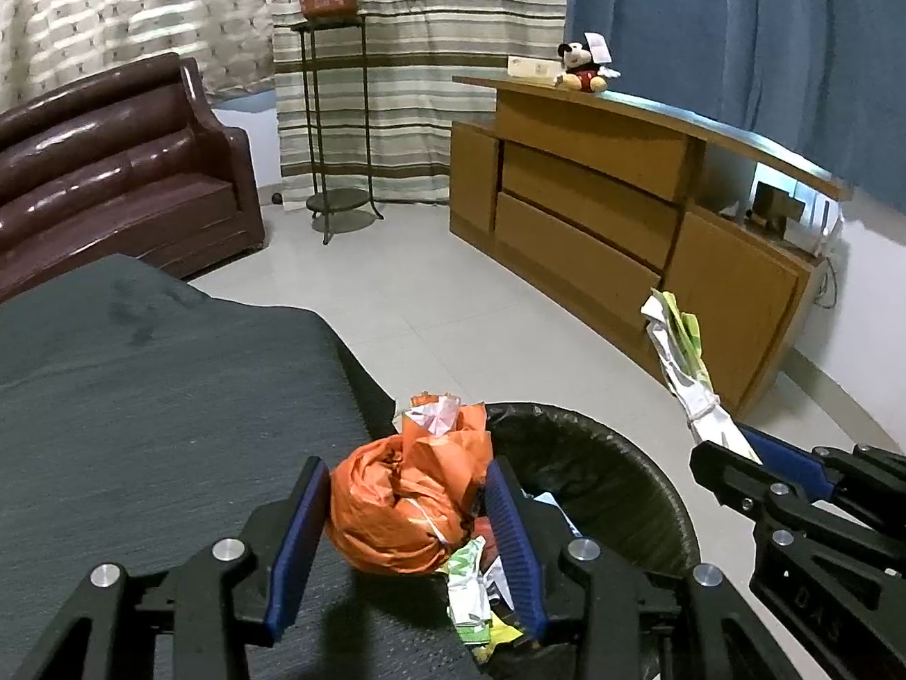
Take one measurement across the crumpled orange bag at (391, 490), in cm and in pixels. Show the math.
True size ~ 3.9 cm
Edge pixels: (331, 492), (479, 489)
Size in the image = sqrt((479 - 331)**2 + (492 - 489)**2) = 148 px
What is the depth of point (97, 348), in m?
0.257
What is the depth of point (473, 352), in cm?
114.2
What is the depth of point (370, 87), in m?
1.611
